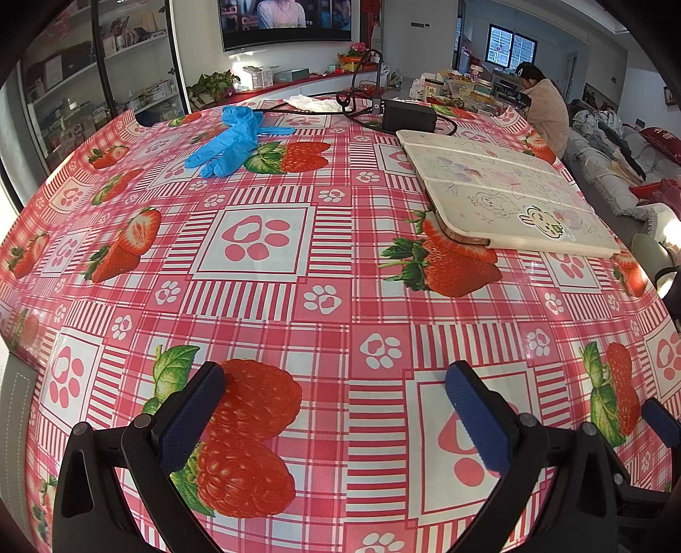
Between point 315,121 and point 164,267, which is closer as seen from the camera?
point 164,267

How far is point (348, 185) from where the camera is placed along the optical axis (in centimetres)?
19.5

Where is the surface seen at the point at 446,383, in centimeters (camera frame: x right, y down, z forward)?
(5.0, 4.1, 10.4)

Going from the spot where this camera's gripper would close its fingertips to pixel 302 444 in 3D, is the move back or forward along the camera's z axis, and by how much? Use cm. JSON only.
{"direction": "back", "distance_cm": 3.8}

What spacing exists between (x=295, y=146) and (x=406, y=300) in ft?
0.683

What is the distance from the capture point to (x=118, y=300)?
0.132 metres

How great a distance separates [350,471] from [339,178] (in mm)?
201

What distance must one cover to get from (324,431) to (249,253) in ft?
0.359

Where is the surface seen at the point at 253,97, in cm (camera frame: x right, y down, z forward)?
(-59.3, -141.5, 146.1)

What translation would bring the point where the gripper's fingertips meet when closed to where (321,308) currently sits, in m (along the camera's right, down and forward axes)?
(-0.006, -0.026, 0.000)

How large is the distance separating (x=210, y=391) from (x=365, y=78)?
3419 mm

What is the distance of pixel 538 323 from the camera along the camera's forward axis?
0.400 feet

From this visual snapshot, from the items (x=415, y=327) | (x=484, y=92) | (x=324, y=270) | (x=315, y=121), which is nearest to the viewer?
(x=415, y=327)

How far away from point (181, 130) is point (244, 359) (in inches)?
17.41

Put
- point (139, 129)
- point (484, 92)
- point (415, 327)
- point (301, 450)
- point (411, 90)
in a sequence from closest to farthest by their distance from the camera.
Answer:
point (301, 450) < point (415, 327) < point (139, 129) < point (484, 92) < point (411, 90)

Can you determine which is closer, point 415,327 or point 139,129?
point 415,327

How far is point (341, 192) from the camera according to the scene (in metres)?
0.190

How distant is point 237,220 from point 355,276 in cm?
9.6

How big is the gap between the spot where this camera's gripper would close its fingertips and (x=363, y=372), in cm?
2.4

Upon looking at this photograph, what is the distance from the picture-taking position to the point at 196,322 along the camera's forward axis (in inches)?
4.93

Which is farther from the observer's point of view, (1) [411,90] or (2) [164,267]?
(1) [411,90]

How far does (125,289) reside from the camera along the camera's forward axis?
138mm

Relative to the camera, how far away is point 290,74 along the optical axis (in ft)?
5.387

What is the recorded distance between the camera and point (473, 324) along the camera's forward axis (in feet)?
0.405

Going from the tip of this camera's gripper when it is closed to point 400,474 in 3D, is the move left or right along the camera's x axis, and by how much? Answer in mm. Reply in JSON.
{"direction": "right", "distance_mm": 26}

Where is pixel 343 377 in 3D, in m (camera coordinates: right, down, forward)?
(0.004, 0.038, 0.110)

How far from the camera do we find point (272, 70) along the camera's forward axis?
1.652 metres
